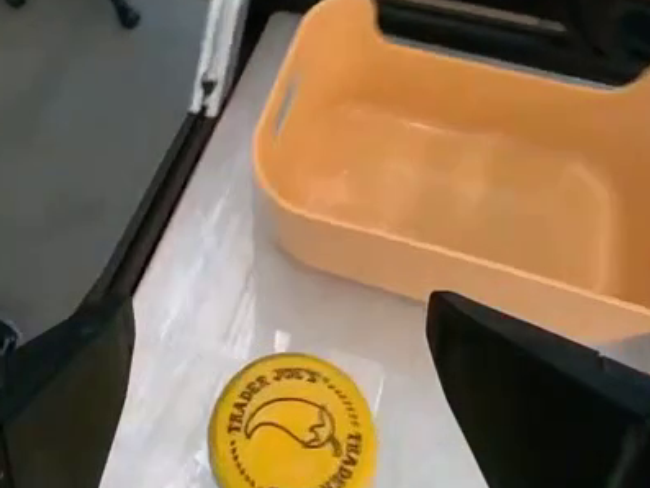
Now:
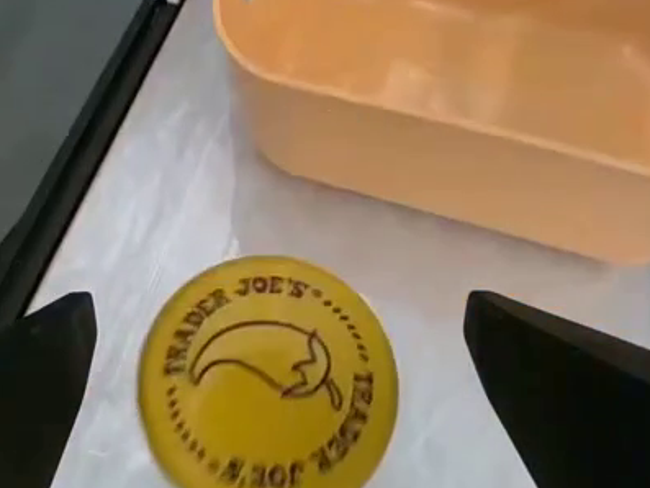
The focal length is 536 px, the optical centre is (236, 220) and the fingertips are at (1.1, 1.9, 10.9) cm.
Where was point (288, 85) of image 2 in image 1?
[310, 215]
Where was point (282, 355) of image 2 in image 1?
[303, 420]
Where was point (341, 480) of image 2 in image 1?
out of view
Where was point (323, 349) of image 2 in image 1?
[329, 417]
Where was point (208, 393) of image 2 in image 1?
[256, 444]
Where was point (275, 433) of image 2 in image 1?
[298, 471]
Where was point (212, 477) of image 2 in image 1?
out of view
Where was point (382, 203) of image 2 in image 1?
[380, 291]
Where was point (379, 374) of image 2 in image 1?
[364, 434]
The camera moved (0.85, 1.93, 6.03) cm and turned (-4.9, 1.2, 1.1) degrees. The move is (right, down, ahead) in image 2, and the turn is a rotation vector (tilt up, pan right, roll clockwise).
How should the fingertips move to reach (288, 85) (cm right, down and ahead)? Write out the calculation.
In image 1: (310, 215)
Lens distortion: small
Corrected for the turn = (310, 215) rotated by (4.9, -1.2, -1.1) degrees = (298, 168)
Parallax in y = 168 − 85 = 83 px
Pixels from centre = 168 − 220 = -52 px
Depth = (focal length × move down − pixels from centre × move ahead) / parallax = (536 × 1.93 − (-52) × 6.03) / 83 = (1034.48 − (-313.56)) / 83 = 1348.04 / 83 = 16.2 cm
Right of the camera = (x − centre x) × depth / focal length = (288 − 236) × 16.2 / 536 = 1.6 cm
Down from the camera = (y − centre y) × depth / focal length = (85 − 220) × 16.2 / 536 = -4.1 cm
From the fingertips = (right, down, depth) − fingertips = (1.6, -4.1, 16.2) − (1.1, 1.9, 10.9) = (0.5, -6.0, 5.3) cm
Between the fingers? no
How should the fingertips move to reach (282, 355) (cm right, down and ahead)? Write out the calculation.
In image 1: (303, 420)
Lens distortion: small
Corrected for the turn = (303, 420) rotated by (4.9, -1.2, -1.1) degrees = (293, 368)
Parallax in y = 368 − 355 = 13 px
Pixels from centre = 368 − 220 = 148 px
Depth = (focal length × move down − pixels from centre × move ahead) / parallax = (536 × 1.93 − 148 × 6.03) / 13 = (1034.48 − 892.44) / 13 = 142.04 / 13 = 10.9 cm
Right of the camera = (x − centre x) × depth / focal length = (282 − 236) × 10.9 / 536 = 0.9 cm
Down from the camera = (y − centre y) × depth / focal length = (355 − 220) × 10.9 / 536 = 2.7 cm
From the fingertips = (right, down, depth) − fingertips = (0.9, 2.7, 10.9) − (1.1, 1.9, 10.9) = (-0.2, 0.8, 0.0) cm
Between the fingers? yes
